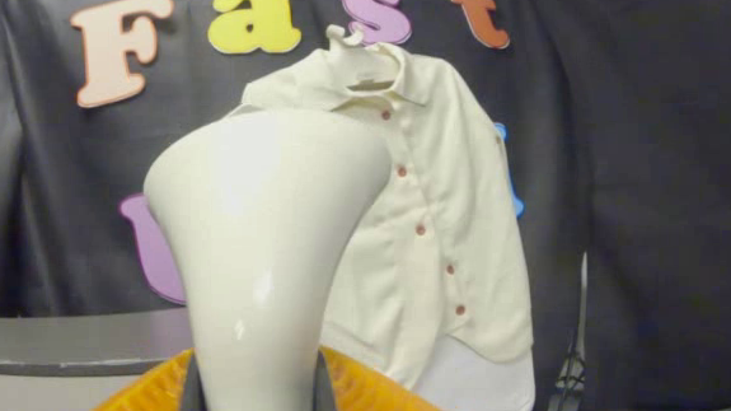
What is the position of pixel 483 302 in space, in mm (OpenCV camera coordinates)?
(184, 166, 600)

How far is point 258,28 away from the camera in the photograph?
3.042ft

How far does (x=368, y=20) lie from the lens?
104.3cm

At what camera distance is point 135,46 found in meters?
0.800

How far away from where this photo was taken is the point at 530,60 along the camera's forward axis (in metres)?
1.188

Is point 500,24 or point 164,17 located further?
point 500,24

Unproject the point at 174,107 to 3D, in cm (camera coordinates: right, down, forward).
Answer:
(-41.6, -24.8, 82.6)

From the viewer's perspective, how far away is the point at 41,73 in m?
0.706

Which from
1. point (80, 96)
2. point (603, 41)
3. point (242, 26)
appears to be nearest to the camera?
point (80, 96)

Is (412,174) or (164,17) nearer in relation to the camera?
(412,174)

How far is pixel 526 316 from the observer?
0.605 metres

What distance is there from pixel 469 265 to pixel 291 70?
0.432 m

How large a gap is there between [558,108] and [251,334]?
126.6 centimetres

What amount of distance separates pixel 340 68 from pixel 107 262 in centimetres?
64.5

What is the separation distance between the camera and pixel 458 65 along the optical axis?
110.8 cm

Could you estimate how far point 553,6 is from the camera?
4.071 ft

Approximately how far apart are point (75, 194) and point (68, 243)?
0.413ft
